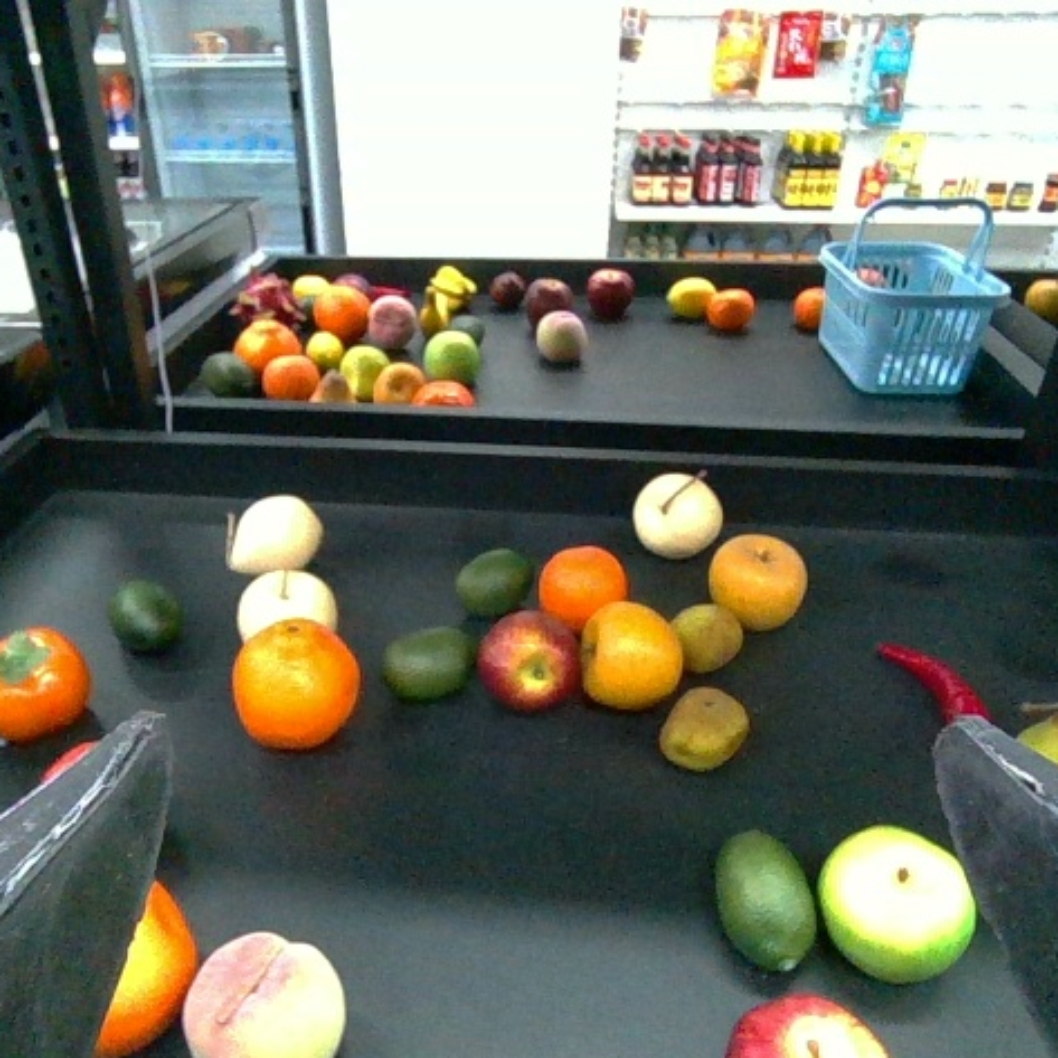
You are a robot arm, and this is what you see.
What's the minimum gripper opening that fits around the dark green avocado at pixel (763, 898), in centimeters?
around 5.6cm
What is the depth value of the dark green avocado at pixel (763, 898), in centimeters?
around 52.7cm
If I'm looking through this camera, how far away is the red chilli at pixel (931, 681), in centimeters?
around 72.9cm
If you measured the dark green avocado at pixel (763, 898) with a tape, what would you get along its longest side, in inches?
around 3.3in
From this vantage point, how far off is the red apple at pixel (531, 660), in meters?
around 0.703m
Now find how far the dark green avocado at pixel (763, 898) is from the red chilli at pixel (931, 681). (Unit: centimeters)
around 30.4cm
